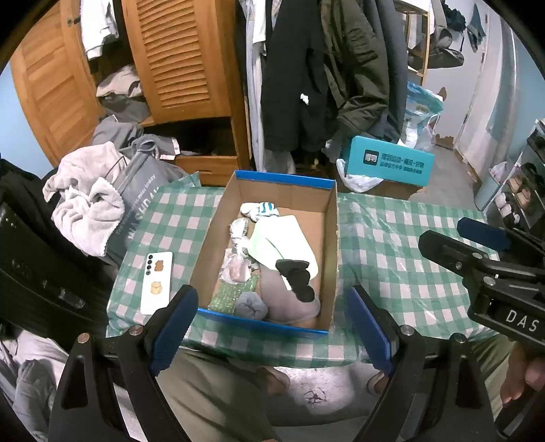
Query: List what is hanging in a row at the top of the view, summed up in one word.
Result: Clothes
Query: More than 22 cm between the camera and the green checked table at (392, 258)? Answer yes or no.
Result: yes
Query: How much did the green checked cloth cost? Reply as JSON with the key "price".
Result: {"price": "cannot tell from the photo"}
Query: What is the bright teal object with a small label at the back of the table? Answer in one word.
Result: Box
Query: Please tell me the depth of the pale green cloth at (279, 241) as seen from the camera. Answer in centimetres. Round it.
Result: 39 cm
